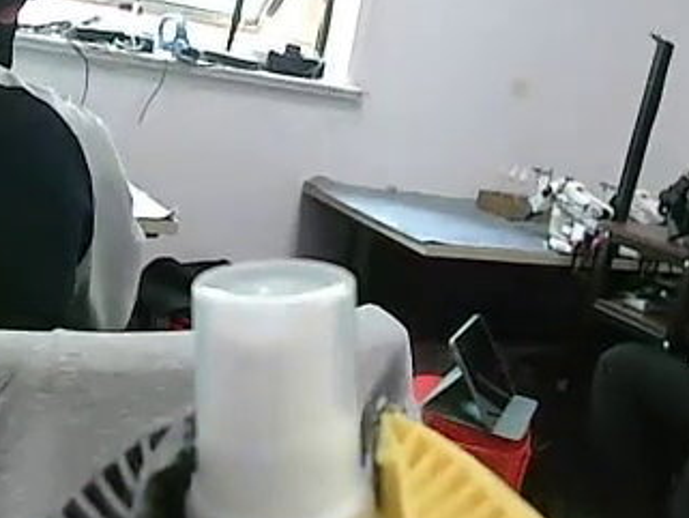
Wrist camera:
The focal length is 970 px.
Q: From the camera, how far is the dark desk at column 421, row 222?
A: That's 2.39 m.
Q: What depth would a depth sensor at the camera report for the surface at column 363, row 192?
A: Somewhere near 2.69 m.
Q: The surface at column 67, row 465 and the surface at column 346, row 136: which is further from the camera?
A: It's the surface at column 346, row 136.
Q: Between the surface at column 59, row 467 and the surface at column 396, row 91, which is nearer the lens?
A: The surface at column 59, row 467, it seems.
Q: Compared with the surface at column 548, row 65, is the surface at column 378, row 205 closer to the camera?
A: yep
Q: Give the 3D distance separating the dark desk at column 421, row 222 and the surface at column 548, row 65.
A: ~0.84 m
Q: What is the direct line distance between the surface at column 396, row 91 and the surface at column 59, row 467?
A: My estimate is 2.35 m.
